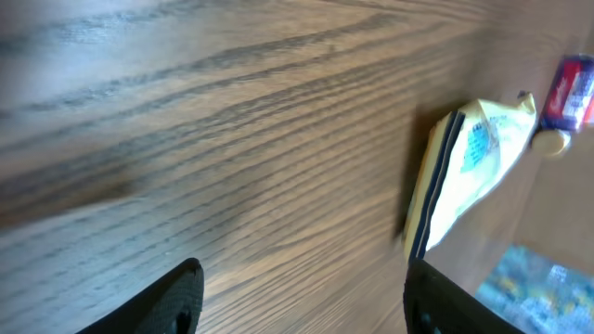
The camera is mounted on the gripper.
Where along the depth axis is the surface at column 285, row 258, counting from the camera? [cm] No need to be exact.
18
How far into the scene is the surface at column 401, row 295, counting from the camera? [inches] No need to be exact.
13
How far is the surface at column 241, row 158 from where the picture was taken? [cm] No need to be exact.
13
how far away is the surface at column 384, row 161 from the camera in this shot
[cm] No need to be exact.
22
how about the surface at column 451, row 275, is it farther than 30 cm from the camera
yes
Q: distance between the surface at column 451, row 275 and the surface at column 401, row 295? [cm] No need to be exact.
18
